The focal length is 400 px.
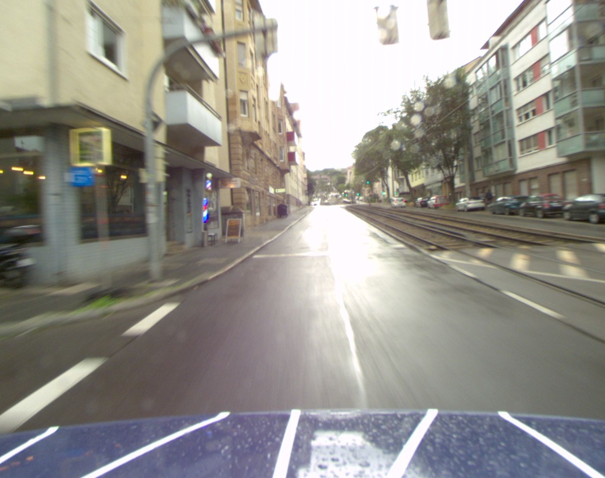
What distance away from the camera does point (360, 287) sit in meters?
8.91

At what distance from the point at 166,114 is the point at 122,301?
729cm

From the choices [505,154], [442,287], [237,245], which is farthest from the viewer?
[505,154]

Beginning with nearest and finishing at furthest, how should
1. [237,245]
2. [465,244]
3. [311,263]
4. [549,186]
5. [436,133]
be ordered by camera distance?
[311,263] → [465,244] → [237,245] → [549,186] → [436,133]

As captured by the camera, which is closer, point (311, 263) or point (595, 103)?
point (311, 263)

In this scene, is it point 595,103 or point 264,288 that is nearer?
point 264,288

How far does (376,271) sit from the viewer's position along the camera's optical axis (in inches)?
428

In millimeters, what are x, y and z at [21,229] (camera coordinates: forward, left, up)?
(8424, 5909, 214)

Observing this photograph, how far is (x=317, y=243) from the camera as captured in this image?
18.9 meters

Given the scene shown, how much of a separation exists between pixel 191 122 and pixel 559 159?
1148 inches

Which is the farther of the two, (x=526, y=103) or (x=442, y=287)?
(x=526, y=103)

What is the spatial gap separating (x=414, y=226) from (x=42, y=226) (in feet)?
75.5

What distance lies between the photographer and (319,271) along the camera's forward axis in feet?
37.2

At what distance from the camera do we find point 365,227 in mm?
27746

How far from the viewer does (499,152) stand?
3985 centimetres

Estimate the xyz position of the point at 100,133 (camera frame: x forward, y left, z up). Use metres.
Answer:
(8.67, 4.45, 2.33)

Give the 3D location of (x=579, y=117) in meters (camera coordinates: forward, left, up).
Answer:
(28.56, -19.77, 8.71)

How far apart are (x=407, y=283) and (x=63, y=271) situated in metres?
7.28

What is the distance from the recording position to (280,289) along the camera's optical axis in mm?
8567

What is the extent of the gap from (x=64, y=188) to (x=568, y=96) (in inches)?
1302

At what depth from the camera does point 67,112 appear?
336 inches

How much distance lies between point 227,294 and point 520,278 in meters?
6.18

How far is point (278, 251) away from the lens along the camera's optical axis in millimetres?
15816
